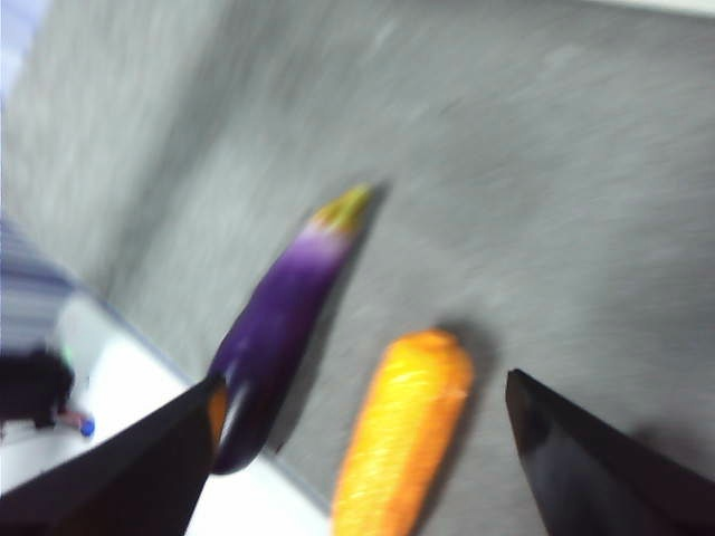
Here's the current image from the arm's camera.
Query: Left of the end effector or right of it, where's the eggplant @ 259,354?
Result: left
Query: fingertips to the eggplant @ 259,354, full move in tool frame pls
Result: left by 6.6 cm, then down by 9.0 cm, then forward by 16.5 cm
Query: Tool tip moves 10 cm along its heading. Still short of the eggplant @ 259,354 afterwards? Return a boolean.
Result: true
